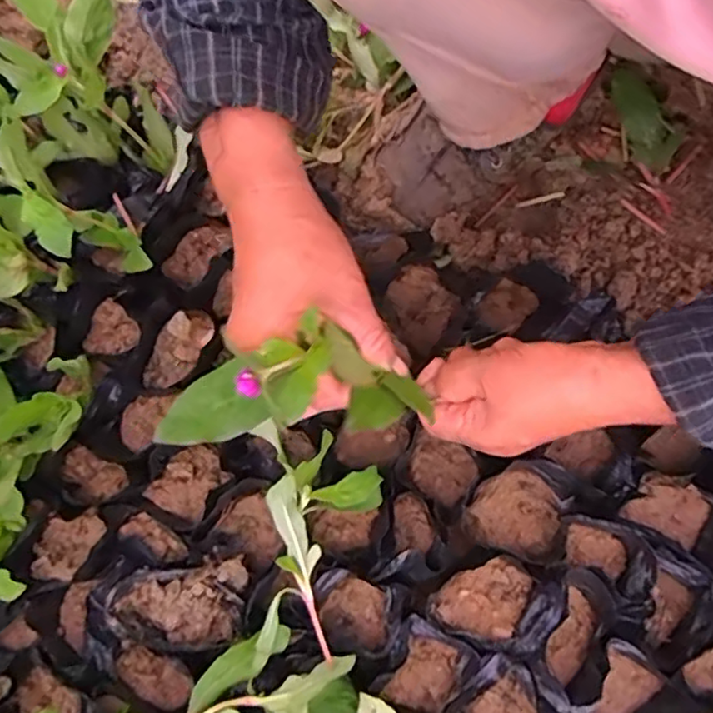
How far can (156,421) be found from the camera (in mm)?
505

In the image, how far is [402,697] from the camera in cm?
45.6

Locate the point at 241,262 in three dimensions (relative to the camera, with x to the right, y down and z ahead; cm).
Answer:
(-6.2, -5.1, 33.8)

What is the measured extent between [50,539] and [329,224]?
35.6 centimetres

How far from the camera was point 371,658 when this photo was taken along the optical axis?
0.45 metres

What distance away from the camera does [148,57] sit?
606 mm

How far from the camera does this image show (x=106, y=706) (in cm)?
45.1

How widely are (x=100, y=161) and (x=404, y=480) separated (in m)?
0.36

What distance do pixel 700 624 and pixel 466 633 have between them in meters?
0.16

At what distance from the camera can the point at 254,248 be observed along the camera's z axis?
1.077 ft

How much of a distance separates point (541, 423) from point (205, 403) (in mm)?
181

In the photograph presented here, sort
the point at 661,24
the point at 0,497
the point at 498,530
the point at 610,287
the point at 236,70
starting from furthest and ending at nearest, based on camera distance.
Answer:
1. the point at 610,287
2. the point at 498,530
3. the point at 0,497
4. the point at 236,70
5. the point at 661,24

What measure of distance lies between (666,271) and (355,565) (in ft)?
1.22

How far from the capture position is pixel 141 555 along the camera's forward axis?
1.579 ft

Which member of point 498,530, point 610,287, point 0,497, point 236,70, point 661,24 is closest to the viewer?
point 661,24

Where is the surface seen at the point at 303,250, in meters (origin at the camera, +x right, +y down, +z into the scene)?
(-0.027, -0.054, 0.318)

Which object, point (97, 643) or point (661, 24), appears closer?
point (661, 24)

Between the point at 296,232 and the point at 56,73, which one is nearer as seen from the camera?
the point at 296,232

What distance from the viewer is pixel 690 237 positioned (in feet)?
1.84

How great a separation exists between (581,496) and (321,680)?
0.23 meters

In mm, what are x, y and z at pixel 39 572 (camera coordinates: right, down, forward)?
(-246, 168, 486)

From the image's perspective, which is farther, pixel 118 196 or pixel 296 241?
pixel 118 196

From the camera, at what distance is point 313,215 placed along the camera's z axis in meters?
0.32
